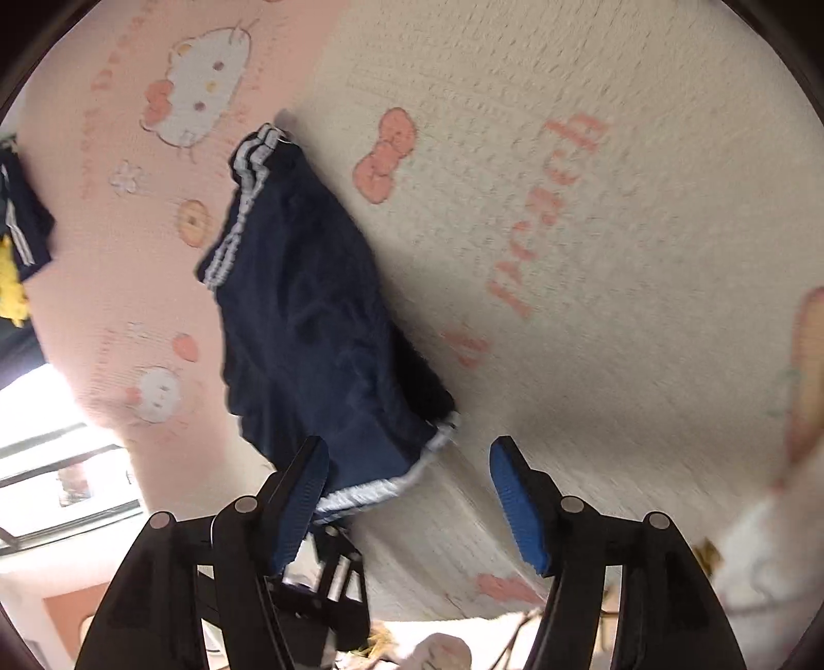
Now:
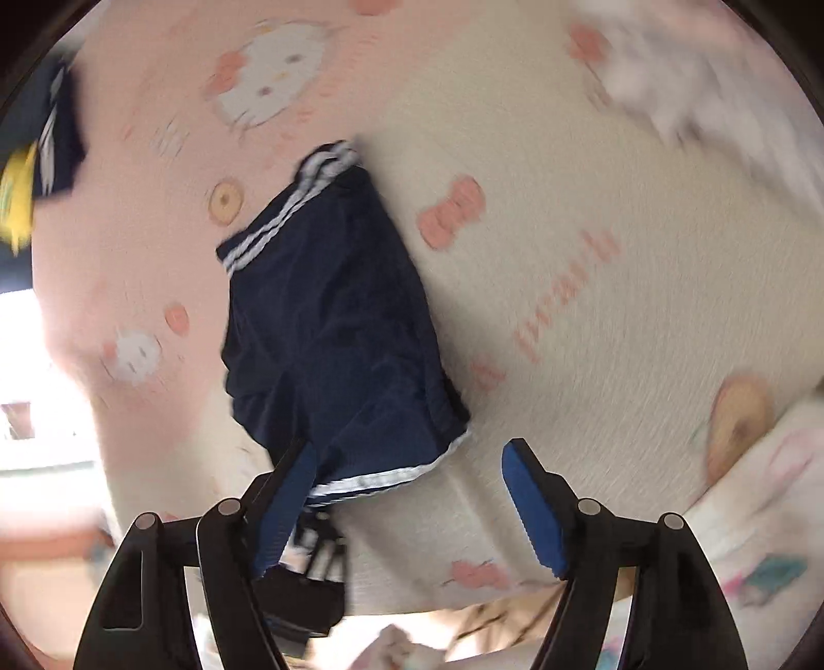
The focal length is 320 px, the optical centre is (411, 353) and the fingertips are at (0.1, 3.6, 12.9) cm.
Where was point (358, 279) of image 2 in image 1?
[306, 265]
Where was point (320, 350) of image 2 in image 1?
[295, 351]
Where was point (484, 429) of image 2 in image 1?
[478, 417]
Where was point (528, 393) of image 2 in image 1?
[524, 359]
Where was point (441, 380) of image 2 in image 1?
[391, 370]
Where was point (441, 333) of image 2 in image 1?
[402, 302]
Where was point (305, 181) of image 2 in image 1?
[244, 177]
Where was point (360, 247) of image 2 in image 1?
[299, 230]
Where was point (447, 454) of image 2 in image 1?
[427, 461]
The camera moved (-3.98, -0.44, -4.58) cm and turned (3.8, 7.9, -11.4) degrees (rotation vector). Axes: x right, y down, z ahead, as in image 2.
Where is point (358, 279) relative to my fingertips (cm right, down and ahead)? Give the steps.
Same point in image 1: (306, 265)
Lens distortion: small
Corrected for the turn = (306, 265) rotated by (-3.8, -7.9, 11.4) degrees = (276, 259)
Parallax in x = 276 - 358 = -82 px
Pixels from centre = 276 - 411 = -135 px
Depth = (focal length * move right - pixels from centre * move ahead) / parallax = (320 * (-3.98) - (-135) * (-4.58)) / (-82) = (-1273.6 - 618.3) / (-82) = -1891.9 / (-82) = 23.1 cm
Right of the camera ~ -3.9 cm
Down from the camera ~ -5.5 cm
Offset = (right, down, depth) - fingertips = (-3.9, -5.5, 23.1) - (0.1, 3.6, 12.9) = (-4.0, -9.1, 10.2) cm
Would closing now pinch that exact spot? no
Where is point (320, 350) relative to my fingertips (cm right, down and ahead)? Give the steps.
Same point in image 1: (295, 351)
Lens distortion: small
Corrected for the turn = (295, 351) rotated by (-3.8, -7.9, 11.4) degrees = (243, 344)
Parallax in x = 243 - 320 = -77 px
Pixels from centre = 243 - 411 = -168 px
Depth = (focal length * move right - pixels from centre * move ahead) / parallax = (320 * (-3.98) - (-168) * (-4.58)) / (-77) = (-1273.6 - 769.44) / (-77) = -2043.04 / (-77) = 26.5 cm
Right of the camera ~ -7.7 cm
Down from the camera ~ -0.3 cm
Offset = (right, down, depth) - fingertips = (-7.7, -0.3, 26.5) - (0.1, 3.6, 12.9) = (-7.8, -3.9, 13.6) cm
Would closing now pinch that exact spot? no
